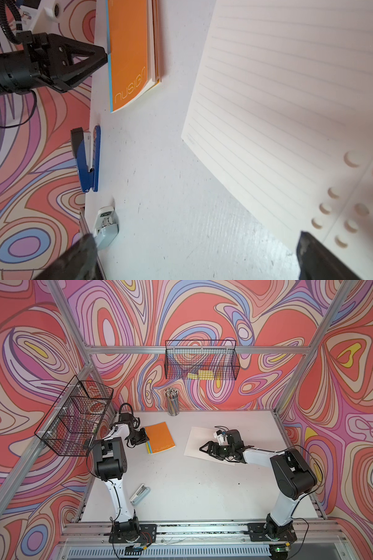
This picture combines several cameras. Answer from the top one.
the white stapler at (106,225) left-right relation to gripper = Left
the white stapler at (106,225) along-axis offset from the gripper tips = 20.2 centimetres
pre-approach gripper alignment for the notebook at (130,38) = Left 10.9 centimetres, up 6.0 centimetres
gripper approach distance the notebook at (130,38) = 27.4 centimetres
